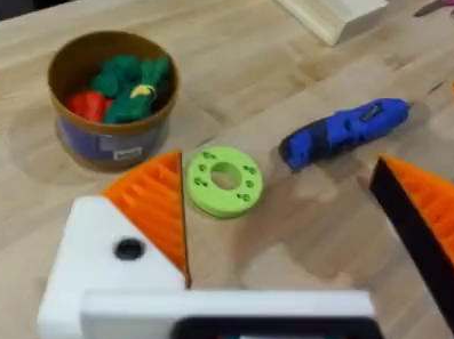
Planning a pinch grasp: is the blue screwdriver narrower than the 10 cm finger gap? (yes/no)
Answer:
Yes.
How do the bucket and the blue screwdriver compare, which is closer to the camera?
Answer:
The bucket.
